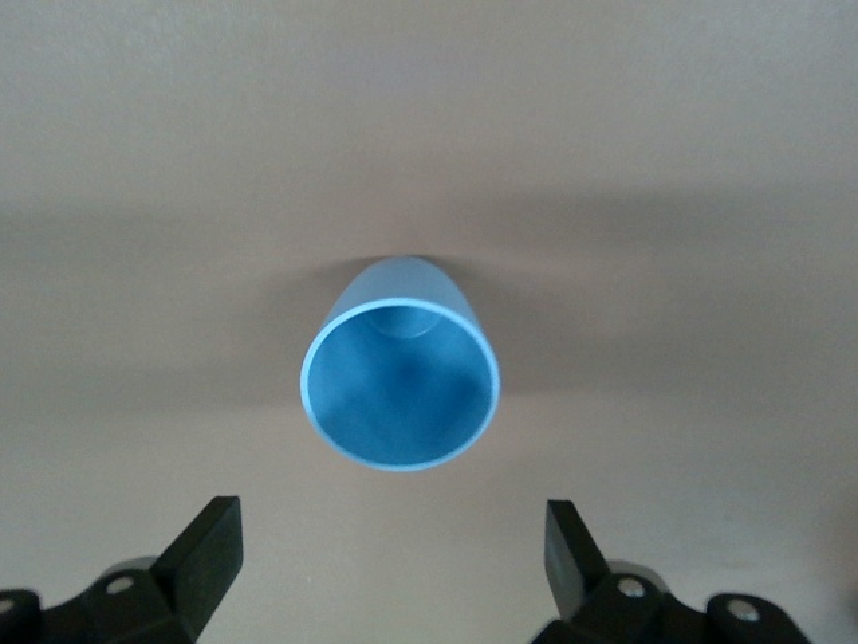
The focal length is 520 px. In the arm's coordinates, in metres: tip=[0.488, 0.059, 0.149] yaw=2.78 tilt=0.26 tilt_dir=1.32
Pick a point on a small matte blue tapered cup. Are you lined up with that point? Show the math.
Small matte blue tapered cup: pixel (400, 376)
Spot straight below the gripper: (403, 333)
Gap right in the image: about -0.001 m
Gap up in the image: about -0.009 m
Image right, in the arm's axes = (cos(yaw), sin(yaw)) = (cos(2.78), sin(2.78)) = (-0.935, 0.354)
Image up, in the arm's axes = (-sin(yaw), cos(yaw)) = (-0.354, -0.935)
Move = gap right * image right + gap up * image up = -0.001 * (-0.935, 0.354) + (-0.009) * (-0.354, -0.935) = (0.004, 0.008) m
Goal = tip + move = (0.488, 0.059) + (0.004, 0.008) = (0.492, 0.067) m
Length of the move = sqrt(0.004^2 + 0.008^2) = 0.009 m
Lined up (within 0.02 m)? 0.009 < 0.02, so yes
